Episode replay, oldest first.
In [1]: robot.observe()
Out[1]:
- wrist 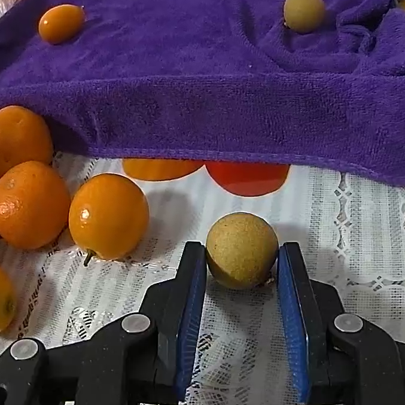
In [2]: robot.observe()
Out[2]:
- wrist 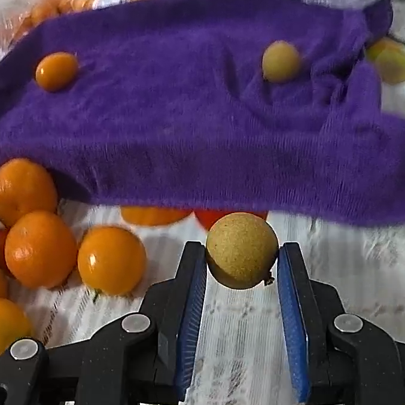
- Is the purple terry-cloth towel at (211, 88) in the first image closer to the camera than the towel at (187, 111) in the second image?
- yes
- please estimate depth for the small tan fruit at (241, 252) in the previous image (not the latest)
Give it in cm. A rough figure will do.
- approx. 11 cm
